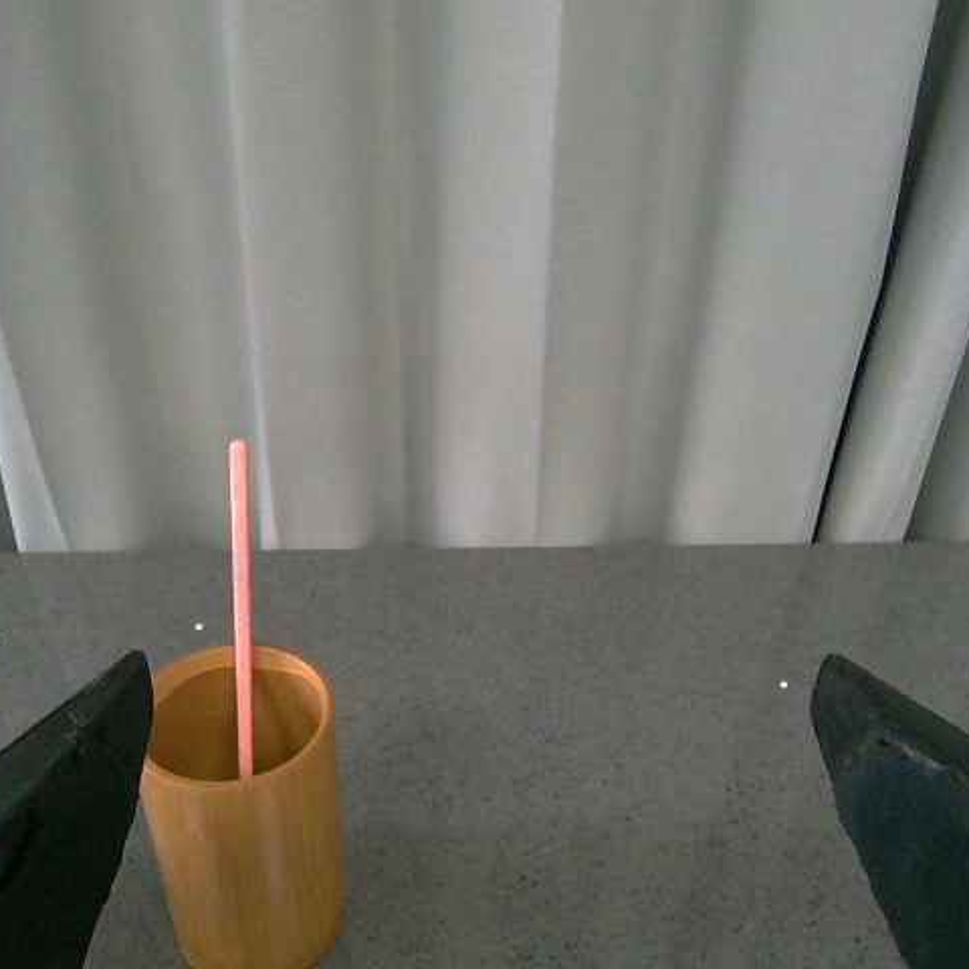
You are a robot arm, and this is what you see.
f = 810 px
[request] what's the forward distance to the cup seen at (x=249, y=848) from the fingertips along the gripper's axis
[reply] Still 117 mm.
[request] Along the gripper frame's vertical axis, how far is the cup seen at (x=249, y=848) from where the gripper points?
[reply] Move 195 mm down.
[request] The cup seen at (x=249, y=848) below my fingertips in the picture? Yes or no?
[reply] Yes.
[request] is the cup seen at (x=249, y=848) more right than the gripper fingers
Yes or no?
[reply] No
